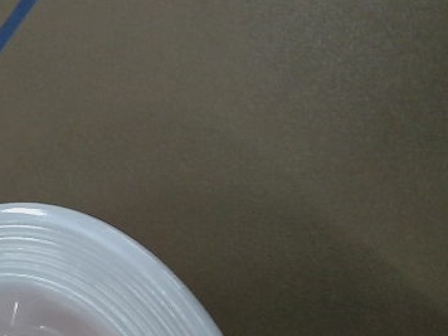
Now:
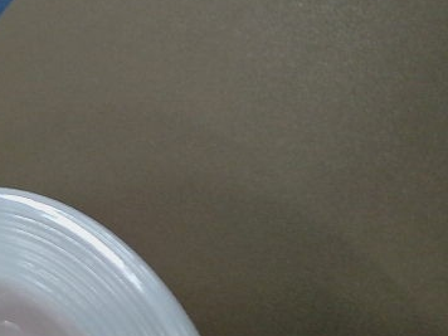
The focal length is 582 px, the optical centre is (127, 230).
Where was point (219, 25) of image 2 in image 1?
[210, 48]
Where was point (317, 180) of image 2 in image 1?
[301, 196]
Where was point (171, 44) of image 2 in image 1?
[167, 66]
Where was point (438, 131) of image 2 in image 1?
[410, 149]
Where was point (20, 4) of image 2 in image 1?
[28, 27]
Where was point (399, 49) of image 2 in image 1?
[375, 71]
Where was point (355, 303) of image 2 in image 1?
[335, 311]
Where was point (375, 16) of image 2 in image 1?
[353, 39]
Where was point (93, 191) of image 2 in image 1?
[99, 206]
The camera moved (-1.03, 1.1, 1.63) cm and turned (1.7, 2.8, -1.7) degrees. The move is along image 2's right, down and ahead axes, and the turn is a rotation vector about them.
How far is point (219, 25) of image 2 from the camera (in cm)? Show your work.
Same point in image 1: (210, 48)
Lens distortion: small
Corrected for the turn = (210, 48) rotated by (-1.7, -2.8, 1.7) degrees = (186, 70)
Shift in y = 70 − 25 = 45 px
Pixels from centre = 70 − 230 = -160 px
Depth = (focal length × move down − pixels from centre × move ahead) / shift = (582 × 1.1 − (-160) × 1.63) / 45 = (640.2 − (-260.8)) / 45 = 901 / 45 = 20.0 cm
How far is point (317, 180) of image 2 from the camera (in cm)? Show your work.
Same point in image 1: (301, 196)
Lens distortion: small
Corrected for the turn = (301, 196) rotated by (-1.7, -2.8, 1.7) degrees = (271, 218)
Shift in x = 271 − 317 = -46 px
Pixels from centre = 271 − 127 = 144 px
Depth = (focal length × move right − pixels from centre × move ahead) / shift = (582 × (-1.03) − 144 × 1.63) / (-46) = (-599.46 − 234.72) / (-46) = -834.18 / (-46) = 18.1 cm
